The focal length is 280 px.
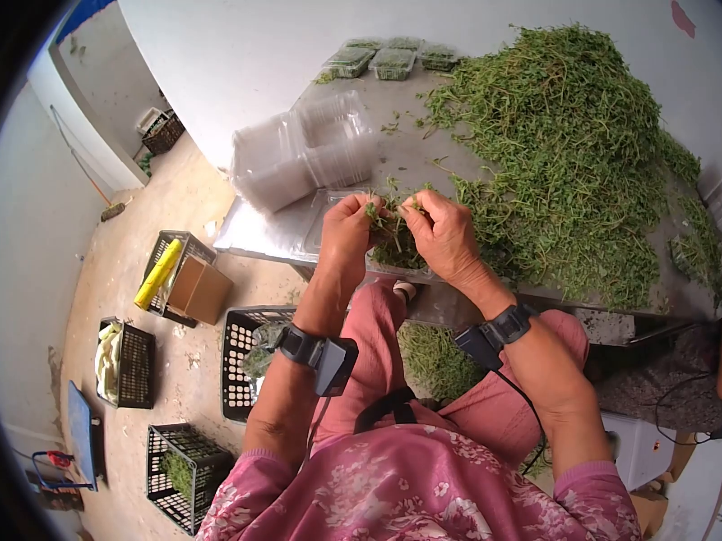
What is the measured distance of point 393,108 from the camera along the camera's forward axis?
0.568 metres

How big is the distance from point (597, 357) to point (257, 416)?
48.98 inches

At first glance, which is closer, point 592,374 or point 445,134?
point 445,134

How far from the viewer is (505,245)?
0.392 meters

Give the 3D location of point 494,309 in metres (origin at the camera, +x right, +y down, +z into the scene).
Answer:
(0.145, 0.043, 0.277)

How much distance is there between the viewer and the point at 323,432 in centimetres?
43.3

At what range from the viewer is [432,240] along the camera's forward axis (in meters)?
0.291

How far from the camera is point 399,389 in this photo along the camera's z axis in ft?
1.623

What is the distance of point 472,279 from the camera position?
284 mm

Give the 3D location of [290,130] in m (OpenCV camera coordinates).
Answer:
(-0.121, -0.228, 0.405)

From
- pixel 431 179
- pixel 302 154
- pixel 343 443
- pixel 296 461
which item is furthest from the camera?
pixel 431 179

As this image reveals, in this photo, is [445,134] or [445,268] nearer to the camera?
[445,268]

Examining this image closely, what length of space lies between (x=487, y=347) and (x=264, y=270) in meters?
1.253

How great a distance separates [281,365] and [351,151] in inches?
12.42

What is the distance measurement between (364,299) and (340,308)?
238 mm

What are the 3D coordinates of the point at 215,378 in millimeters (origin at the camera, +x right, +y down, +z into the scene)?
(-760, 533, 1204)

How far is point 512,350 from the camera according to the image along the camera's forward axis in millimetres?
279

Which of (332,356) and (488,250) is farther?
(488,250)

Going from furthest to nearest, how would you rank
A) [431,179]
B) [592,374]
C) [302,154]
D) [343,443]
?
[592,374] → [431,179] → [302,154] → [343,443]

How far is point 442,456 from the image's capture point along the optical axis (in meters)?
0.251

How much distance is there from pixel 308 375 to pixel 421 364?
867mm

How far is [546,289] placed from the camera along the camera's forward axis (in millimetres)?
359

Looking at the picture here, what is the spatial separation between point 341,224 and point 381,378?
1.036 feet
